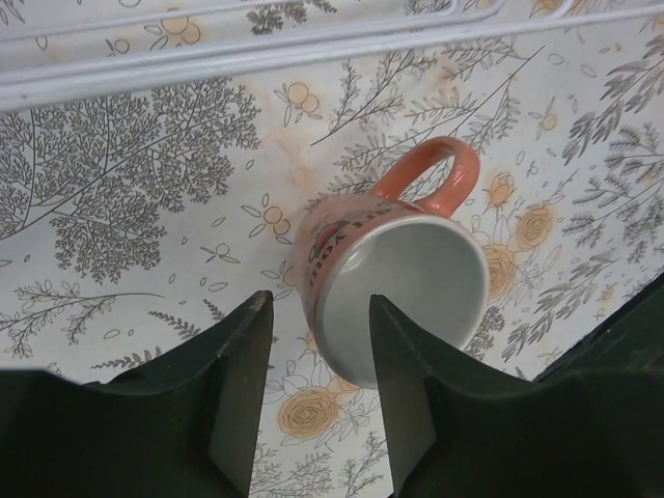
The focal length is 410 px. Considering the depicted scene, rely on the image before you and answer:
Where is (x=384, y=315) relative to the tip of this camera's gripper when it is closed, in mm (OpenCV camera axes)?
(19, 0, -31)

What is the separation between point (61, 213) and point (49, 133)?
3.5 centimetres

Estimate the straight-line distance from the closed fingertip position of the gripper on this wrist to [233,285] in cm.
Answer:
8.4

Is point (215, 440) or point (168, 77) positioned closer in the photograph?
point (215, 440)

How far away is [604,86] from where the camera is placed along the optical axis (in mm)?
238

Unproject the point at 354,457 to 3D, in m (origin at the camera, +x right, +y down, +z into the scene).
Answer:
(0.022, 0.145, 0.288)

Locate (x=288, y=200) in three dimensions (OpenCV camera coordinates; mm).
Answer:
(-18, -27, 211)

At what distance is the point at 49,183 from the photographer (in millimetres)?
179

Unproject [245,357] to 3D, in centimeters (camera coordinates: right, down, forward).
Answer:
(-1.8, 2.4, 9.3)

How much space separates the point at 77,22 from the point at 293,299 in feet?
0.527

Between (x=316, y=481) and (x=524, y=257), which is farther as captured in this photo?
(x=316, y=481)

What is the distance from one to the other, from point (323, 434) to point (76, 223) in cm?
19.7

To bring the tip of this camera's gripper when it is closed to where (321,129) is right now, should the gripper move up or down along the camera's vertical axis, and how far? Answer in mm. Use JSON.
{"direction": "up", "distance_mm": 80}

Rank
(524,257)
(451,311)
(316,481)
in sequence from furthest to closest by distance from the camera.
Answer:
1. (316,481)
2. (524,257)
3. (451,311)

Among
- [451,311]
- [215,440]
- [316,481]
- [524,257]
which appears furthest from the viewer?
[316,481]

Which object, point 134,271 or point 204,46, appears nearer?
point 204,46

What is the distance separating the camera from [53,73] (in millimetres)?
166

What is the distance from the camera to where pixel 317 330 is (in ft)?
0.449

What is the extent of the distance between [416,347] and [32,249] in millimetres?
184

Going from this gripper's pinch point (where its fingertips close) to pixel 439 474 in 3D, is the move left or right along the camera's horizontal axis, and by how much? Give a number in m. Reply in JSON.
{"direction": "right", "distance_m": 0.019}

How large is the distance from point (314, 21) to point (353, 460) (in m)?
0.275

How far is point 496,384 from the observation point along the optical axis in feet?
0.231

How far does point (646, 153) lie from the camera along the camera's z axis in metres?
0.263

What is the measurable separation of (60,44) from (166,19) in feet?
0.142

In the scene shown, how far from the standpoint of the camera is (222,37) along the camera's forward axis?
0.178m

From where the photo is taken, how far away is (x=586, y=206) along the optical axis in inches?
10.45

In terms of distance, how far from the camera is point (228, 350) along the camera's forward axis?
90mm
